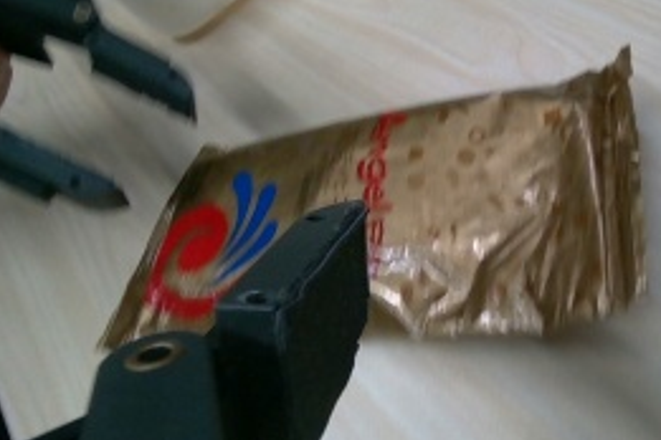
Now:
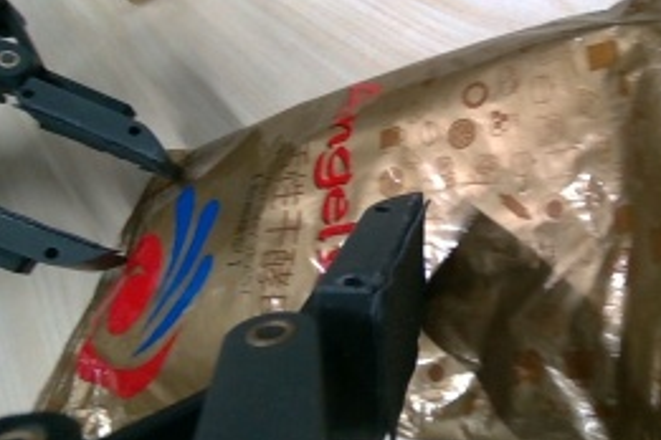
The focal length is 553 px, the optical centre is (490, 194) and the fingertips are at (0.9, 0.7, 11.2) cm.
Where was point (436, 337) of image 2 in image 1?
[443, 270]
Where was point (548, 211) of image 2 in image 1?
[515, 206]
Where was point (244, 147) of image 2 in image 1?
[290, 151]
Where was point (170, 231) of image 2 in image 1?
[232, 203]
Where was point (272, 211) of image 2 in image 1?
[325, 195]
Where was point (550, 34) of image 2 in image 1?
[523, 100]
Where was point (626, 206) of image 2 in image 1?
[560, 202]
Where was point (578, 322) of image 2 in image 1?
[529, 265]
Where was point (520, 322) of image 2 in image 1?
[496, 267]
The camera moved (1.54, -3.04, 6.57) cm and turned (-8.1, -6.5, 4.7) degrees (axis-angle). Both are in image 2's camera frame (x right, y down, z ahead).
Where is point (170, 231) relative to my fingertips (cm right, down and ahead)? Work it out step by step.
In image 1: (232, 203)
Lens distortion: small
Corrected for the turn = (232, 203) rotated by (8.1, 6.5, -4.7) degrees = (302, 144)
Parallax in x = 302 − 170 = 132 px
Pixels from centre = 302 − 490 = -188 px
Depth = (focal length × move right − pixels from centre × move ahead) ÷ parallax = (553 × 1.54 − (-188) × 6.57) ÷ 132 = (851.62 − (-1235.16)) ÷ 132 = 2086.78 ÷ 132 = 15.8 cm
Right of the camera = (x − centre x) × depth ÷ focal length = (170 − 490) × 15.8 ÷ 553 = -9.1 cm
Down from the camera = (y − centre y) × depth ÷ focal length = (231 − 194) × 15.8 ÷ 553 = 1.1 cm
Offset = (right, down, depth) − fingertips = (-9.1, 1.1, 15.8) − (0.9, 0.7, 11.2) = (-10.0, 0.4, 4.6) cm
Is that point where the fingertips would close? no
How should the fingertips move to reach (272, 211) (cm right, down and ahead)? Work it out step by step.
In image 1: (325, 195)
Lens distortion: small
Corrected for the turn = (325, 195) rotated by (8.1, 6.5, -4.7) degrees = (388, 128)
Parallax in x = 388 − 272 = 116 px
Pixels from centre = 388 − 490 = -102 px
Depth = (focal length × move right − pixels from centre × move ahead) ÷ parallax = (553 × 1.54 − (-102) × 6.57) ÷ 116 = (851.62 − (-670.14)) ÷ 116 = 1521.76 ÷ 116 = 13.1 cm
Right of the camera = (x − centre x) × depth ÷ focal length = (272 − 490) × 13.1 ÷ 553 = -5.2 cm
Down from the camera = (y − centre y) × depth ÷ focal length = (211 − 194) × 13.1 ÷ 553 = 0.4 cm
Offset = (right, down, depth) − fingertips = (-5.2, 0.4, 13.1) − (0.9, 0.7, 11.2) = (-6.1, -0.3, 1.9) cm
Is that point where the fingertips would close? no
